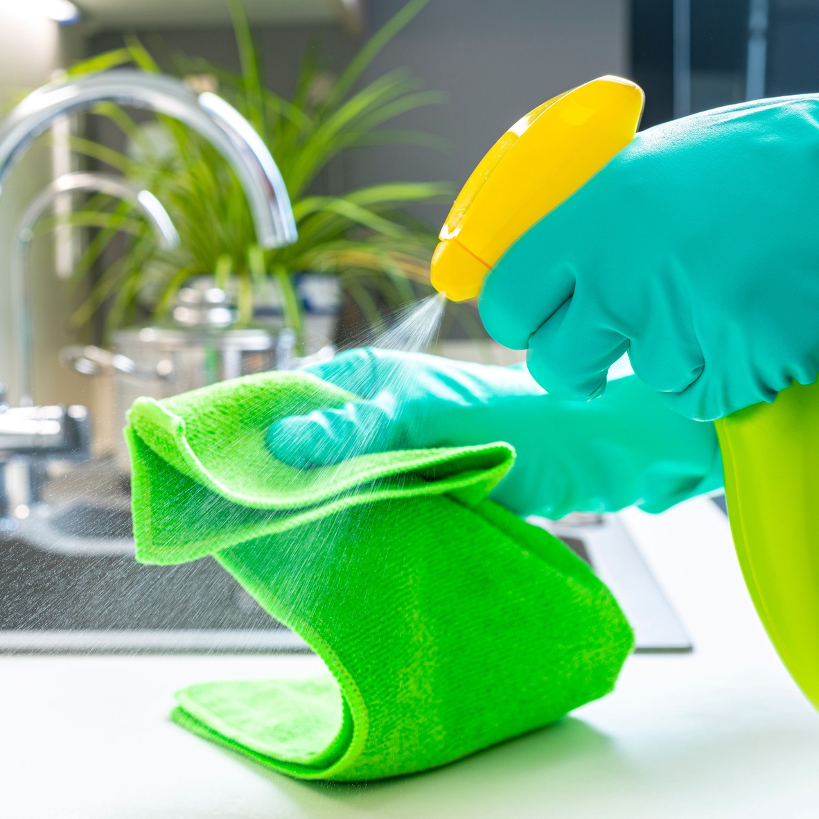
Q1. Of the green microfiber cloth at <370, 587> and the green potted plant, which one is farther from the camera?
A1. The green potted plant

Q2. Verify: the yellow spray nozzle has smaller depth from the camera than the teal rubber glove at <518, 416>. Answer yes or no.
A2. Yes

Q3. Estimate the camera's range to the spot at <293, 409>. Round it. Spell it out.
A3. Fifty-nine centimetres

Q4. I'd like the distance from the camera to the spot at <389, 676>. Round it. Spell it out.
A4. Fifty-four centimetres

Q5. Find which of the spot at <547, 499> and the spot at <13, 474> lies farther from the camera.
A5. The spot at <13, 474>

